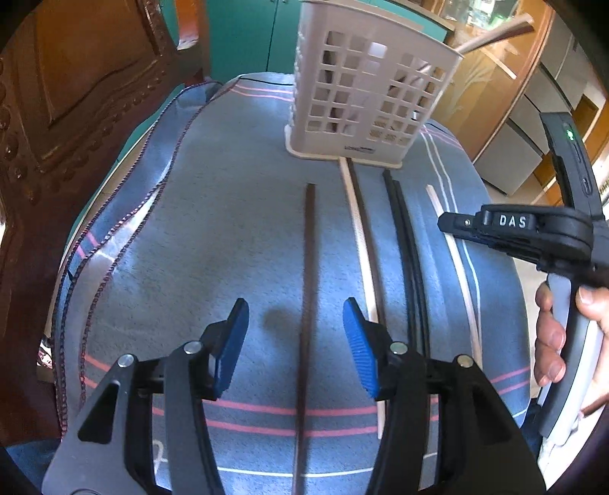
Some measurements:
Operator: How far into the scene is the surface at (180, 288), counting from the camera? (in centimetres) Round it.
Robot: It's 13cm away.
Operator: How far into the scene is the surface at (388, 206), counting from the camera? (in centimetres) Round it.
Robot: It's 20cm away.
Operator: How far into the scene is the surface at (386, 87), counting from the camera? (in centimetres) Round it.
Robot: It's 15cm away.
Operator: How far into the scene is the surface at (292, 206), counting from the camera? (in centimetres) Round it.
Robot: It's 19cm away.
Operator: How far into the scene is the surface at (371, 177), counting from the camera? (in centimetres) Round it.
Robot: It's 22cm away.
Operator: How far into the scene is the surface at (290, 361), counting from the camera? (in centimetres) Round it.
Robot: It's 13cm away.
